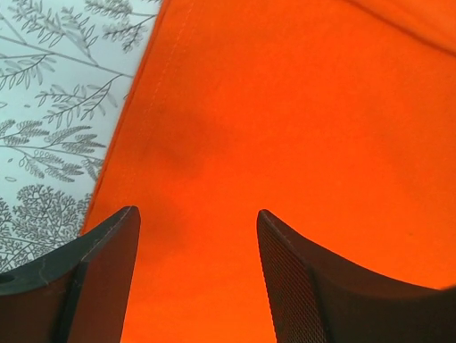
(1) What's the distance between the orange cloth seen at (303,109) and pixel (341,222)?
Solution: 79 millimetres or so.
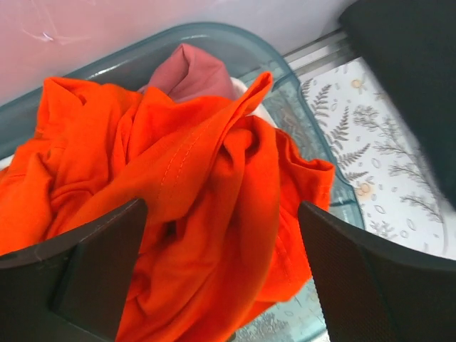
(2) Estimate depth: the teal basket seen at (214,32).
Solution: I'd say 221 millimetres.
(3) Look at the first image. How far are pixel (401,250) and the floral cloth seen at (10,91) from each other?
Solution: Roughly 265 millimetres in a straight line.
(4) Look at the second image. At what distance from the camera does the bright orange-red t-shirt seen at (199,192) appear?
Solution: It's 149 millimetres away.
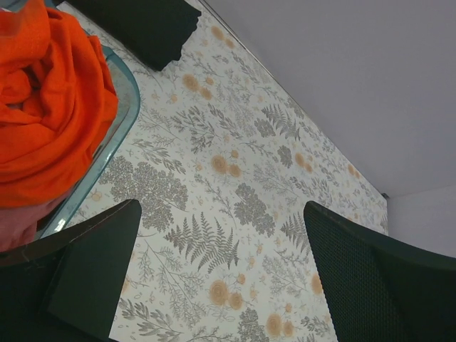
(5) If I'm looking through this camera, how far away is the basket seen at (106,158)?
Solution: About 336 millimetres from the camera.
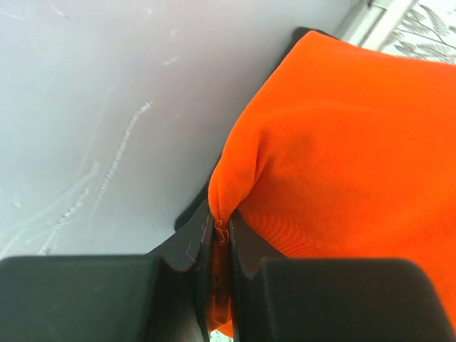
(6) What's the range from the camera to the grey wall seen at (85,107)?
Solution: I'd say 137 millimetres.
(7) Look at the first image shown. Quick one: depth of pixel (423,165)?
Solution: About 229 millimetres from the camera.
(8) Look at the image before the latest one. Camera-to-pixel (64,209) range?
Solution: Estimated at 293 millimetres.
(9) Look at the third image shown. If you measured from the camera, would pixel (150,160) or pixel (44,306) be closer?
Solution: Closer: pixel (44,306)
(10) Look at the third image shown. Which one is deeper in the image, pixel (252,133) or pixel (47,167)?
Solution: The more distant is pixel (252,133).
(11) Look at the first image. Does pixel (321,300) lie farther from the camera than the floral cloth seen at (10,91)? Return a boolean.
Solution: false
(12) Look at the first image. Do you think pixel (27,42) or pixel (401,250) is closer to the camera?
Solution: Pixel (27,42) is nearer.
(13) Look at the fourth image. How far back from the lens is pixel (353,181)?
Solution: Estimated at 152 millimetres.
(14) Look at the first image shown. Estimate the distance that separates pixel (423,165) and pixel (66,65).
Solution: Best guess: 223 millimetres.
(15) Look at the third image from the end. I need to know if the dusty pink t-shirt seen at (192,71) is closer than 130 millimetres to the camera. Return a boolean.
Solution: false
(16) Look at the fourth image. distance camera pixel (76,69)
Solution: Around 124 millimetres.
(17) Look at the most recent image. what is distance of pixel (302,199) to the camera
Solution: The depth is 153 millimetres.
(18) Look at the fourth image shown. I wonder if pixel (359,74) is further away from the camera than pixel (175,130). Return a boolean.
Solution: false
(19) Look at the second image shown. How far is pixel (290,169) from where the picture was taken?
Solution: It's 202 millimetres away.
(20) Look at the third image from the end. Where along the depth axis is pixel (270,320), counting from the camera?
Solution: That's 266 millimetres.
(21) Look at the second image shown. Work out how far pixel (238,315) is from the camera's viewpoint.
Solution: 154 millimetres.
